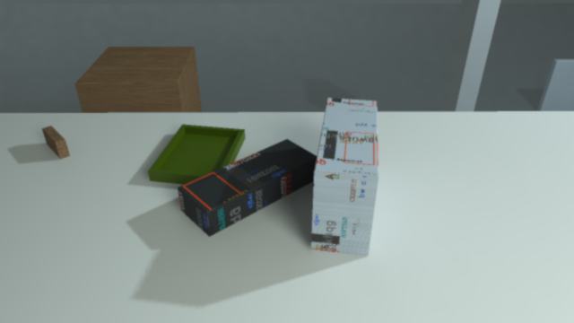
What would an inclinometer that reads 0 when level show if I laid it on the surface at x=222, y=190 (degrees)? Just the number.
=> 0
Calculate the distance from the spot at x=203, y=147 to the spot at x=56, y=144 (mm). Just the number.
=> 193
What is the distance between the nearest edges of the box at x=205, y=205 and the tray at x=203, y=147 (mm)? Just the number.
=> 6
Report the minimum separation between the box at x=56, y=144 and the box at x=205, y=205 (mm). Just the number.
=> 211
